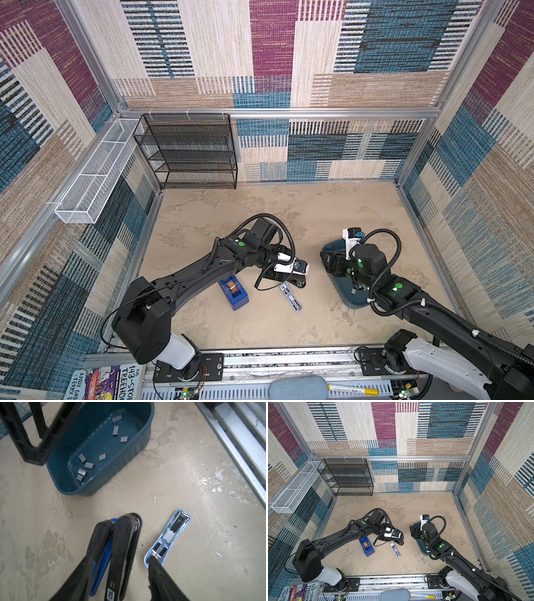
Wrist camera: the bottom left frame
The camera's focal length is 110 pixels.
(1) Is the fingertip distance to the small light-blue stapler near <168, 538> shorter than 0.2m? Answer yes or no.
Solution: Yes
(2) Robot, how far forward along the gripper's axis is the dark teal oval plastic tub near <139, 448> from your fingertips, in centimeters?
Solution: ~19.4cm
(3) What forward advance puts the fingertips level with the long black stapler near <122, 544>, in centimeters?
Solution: ~6.4cm
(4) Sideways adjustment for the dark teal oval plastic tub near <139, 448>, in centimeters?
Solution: Right: 4.5cm
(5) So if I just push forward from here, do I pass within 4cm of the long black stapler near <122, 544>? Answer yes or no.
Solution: No
